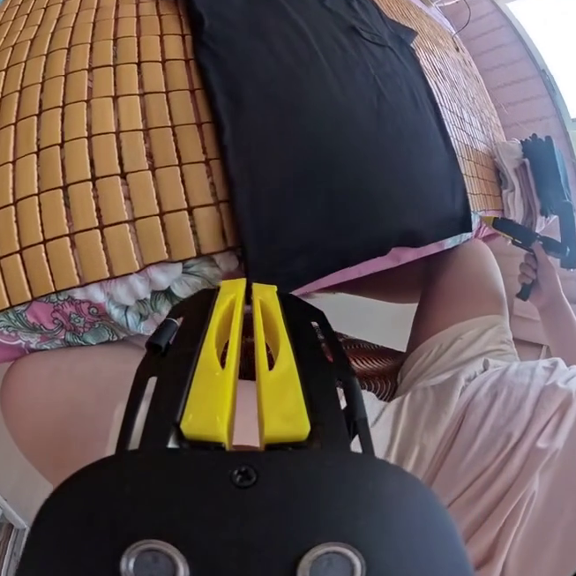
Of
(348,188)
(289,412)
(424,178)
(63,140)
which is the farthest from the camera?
(424,178)

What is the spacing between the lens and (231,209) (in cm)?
18.7

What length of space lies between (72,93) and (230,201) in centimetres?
17.1

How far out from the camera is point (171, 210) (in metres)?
0.16

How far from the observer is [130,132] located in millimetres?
142

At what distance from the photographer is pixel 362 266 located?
0.29 m

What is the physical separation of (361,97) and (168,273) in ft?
1.01

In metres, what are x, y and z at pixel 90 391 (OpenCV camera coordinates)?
(-0.148, 0.082, 0.141)

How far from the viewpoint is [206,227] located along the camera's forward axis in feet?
0.58

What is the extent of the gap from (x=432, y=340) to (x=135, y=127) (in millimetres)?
451

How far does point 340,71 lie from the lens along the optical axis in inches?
9.35

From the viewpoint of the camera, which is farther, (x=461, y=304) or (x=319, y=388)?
(x=461, y=304)

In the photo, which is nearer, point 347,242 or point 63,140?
point 63,140

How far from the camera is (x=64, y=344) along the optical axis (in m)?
0.15

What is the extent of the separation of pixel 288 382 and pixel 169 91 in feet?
0.76

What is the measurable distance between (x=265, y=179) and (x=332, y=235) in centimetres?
8.5

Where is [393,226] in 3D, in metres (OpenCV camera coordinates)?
(0.131, -0.074, 0.286)

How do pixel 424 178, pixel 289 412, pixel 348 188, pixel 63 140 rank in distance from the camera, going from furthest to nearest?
pixel 424 178 > pixel 348 188 > pixel 63 140 > pixel 289 412

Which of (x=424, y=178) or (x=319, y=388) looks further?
(x=424, y=178)

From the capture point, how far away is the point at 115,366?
0.551 ft

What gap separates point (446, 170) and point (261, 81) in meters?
0.34

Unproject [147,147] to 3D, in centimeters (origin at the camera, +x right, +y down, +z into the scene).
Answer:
(-10.5, -10.8, 15.1)

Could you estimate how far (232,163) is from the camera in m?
0.18
